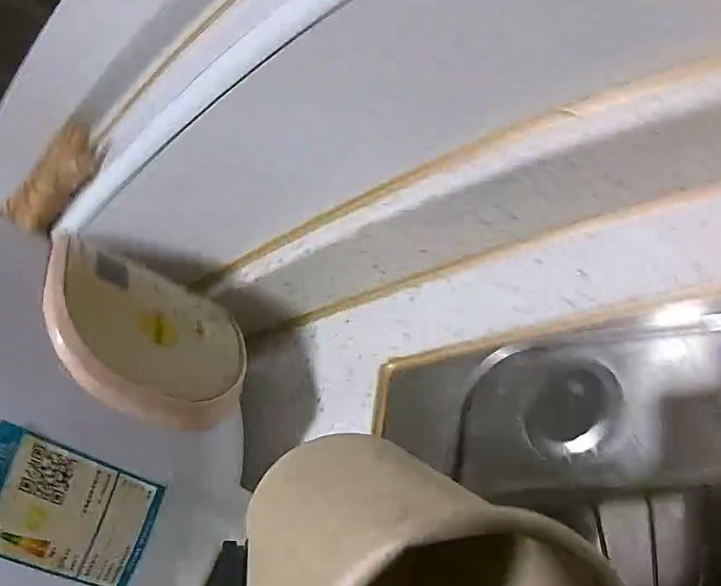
Pick the farther one: pixel (x=76, y=294) or pixel (x=203, y=121).

pixel (x=203, y=121)

how much further is pixel (x=246, y=207) than pixel (x=459, y=168) from the cam
Measure in meters. Leave out the unit.

0.037

What is the depth value of pixel (x=194, y=125), in meters? Leave out the unit.

0.200

I'm wondering how far pixel (x=608, y=511) is from pixel (x=459, y=168). Measure in meters. Leave out the unit.

0.128

